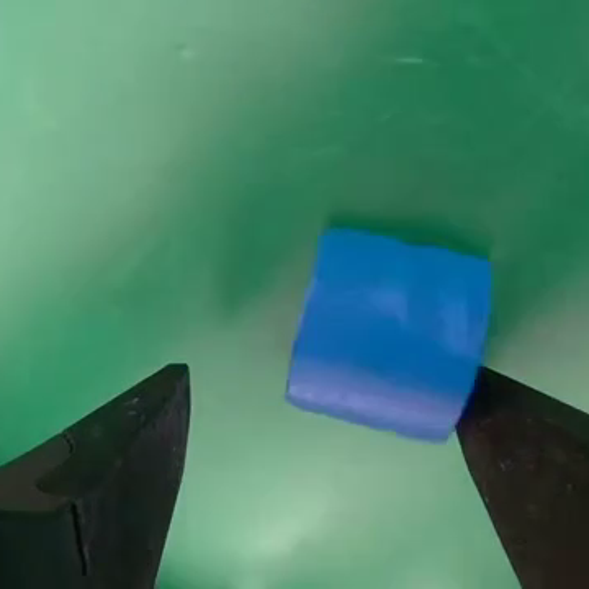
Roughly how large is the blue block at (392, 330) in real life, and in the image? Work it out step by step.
Real span ≈ 3.0 cm
Opposite edges: (369, 426), (414, 245)
Apparent span = sqrt((414 - 369)^2 + (426 - 245)^2) = 187 px
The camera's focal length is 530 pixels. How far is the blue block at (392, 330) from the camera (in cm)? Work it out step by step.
Depth = focal length * real span / apparent span = 530 * 3.0 / 187 = 8.5 cm
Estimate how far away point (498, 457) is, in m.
0.087
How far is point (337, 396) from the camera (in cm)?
8.5
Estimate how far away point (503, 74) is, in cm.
7.0
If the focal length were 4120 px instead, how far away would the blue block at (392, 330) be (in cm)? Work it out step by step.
Depth = focal length * real span / apparent span = 4120 * 3.0 / 187 = 66.1 cm
